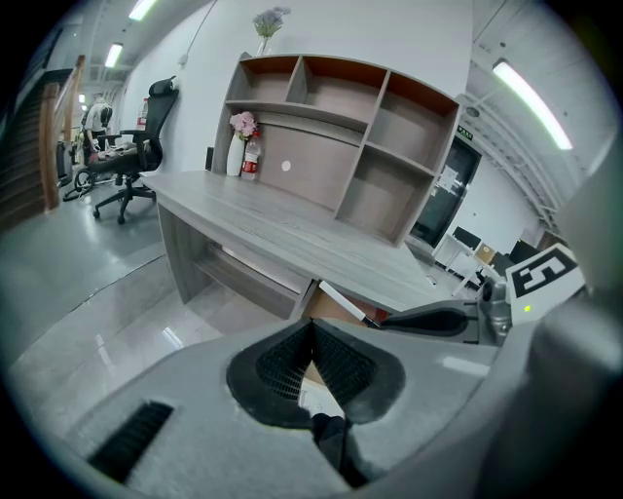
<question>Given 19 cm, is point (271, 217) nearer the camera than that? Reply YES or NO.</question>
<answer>NO</answer>
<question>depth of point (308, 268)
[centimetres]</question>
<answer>23.5</answer>
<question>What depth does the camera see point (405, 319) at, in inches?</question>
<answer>5.6</answer>
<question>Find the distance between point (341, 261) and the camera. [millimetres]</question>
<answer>285</answer>
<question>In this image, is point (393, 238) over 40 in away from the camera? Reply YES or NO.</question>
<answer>NO</answer>
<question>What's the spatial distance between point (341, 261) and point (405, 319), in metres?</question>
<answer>0.160</answer>
